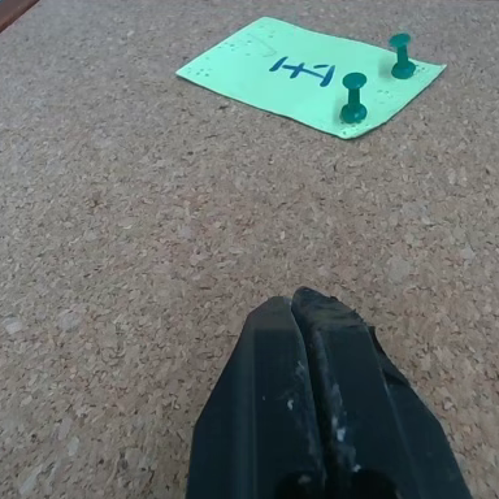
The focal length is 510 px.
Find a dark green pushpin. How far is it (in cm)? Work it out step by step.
Position in the image: (354, 112)
Edge pixels: (354, 73), (354, 122)
Span in pixels = 122 - 73 = 49 px
True span ~ 1.4 cm
Distance from the camera = focal length * true span / span in pixels = 510 * 1.4 / 49 = 14.6 cm
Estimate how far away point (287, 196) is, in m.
0.132
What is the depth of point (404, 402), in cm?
7.1
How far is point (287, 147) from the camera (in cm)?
14.6
